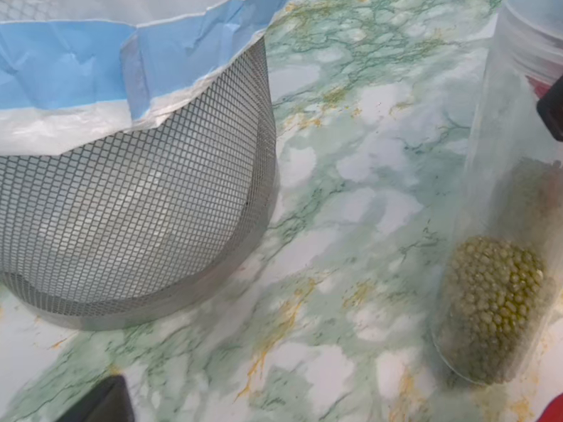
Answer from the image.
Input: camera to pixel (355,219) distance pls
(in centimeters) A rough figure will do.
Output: It's 34 cm away.
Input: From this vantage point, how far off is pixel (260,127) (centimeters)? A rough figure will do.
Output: Roughly 30 cm from the viewpoint.
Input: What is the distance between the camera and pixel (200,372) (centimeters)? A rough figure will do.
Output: 29 cm, roughly.
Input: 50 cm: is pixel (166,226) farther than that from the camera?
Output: No.
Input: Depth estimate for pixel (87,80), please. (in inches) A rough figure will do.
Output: About 6 in from the camera.
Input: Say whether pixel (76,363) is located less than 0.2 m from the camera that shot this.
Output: No.
